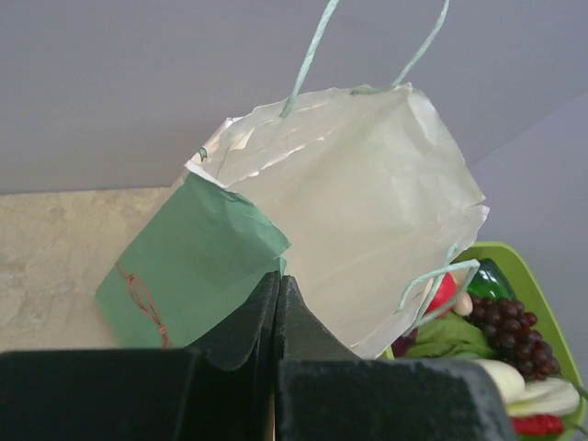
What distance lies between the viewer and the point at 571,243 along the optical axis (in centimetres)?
60.5

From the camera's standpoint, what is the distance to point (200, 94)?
31.7 cm

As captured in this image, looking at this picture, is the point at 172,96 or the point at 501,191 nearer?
the point at 172,96

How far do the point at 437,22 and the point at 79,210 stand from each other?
0.398 metres

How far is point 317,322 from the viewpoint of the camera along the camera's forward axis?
0.094 meters

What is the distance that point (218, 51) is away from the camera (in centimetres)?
28.0

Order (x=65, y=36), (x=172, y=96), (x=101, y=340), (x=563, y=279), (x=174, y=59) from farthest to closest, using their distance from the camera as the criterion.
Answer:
(x=563, y=279) > (x=101, y=340) > (x=172, y=96) > (x=174, y=59) > (x=65, y=36)

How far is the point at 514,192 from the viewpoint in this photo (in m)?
0.674

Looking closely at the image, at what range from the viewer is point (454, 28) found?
34.0 centimetres

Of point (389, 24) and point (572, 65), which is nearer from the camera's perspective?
point (389, 24)

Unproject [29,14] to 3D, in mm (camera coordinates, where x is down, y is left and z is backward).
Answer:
(-125, 161, -212)

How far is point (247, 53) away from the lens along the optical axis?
29.1cm

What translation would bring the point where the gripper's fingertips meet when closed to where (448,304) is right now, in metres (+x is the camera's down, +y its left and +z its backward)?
(0.081, -0.201, -0.313)

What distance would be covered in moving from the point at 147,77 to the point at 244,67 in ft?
0.259

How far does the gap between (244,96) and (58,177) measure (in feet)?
0.675

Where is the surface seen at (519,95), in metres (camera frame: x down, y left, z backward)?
(-0.186, -0.319, -0.514)

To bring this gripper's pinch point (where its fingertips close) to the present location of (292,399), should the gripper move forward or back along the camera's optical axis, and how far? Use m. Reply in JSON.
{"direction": "back", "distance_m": 0.117}

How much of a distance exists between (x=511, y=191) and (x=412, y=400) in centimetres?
76.2

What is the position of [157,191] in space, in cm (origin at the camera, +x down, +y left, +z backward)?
(-3.8, 17.1, -42.9)

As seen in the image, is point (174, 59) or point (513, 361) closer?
point (174, 59)

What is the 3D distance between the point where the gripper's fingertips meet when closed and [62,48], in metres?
0.225

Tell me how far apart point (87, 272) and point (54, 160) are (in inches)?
4.44

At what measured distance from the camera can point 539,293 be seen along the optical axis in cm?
58.0

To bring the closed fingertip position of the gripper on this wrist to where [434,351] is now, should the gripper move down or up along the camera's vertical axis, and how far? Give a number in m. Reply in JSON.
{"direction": "down", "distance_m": 0.143}

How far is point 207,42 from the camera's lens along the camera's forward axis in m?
0.269

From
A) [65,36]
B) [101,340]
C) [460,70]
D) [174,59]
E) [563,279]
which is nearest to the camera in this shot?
[65,36]

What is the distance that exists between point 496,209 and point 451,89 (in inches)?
14.16
